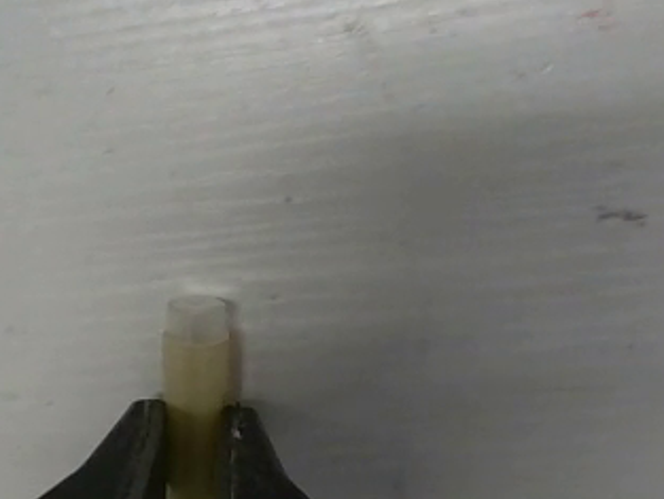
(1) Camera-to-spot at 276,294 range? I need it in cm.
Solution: Approx. 14.4 centimeters
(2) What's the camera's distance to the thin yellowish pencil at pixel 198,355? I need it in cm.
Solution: Approx. 14.1 centimeters
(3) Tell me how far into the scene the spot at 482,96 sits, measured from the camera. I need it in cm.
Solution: Approx. 13.5 centimeters
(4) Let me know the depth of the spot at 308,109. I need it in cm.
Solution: Approx. 13.7 centimeters
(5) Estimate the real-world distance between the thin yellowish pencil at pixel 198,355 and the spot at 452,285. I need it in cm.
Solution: Approx. 4.4 centimeters
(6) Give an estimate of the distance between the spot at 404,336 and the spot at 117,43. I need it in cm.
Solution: Approx. 6.8 centimeters
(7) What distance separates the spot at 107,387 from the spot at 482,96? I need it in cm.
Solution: Approx. 8.2 centimeters
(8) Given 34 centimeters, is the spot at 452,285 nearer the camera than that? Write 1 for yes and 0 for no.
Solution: 1
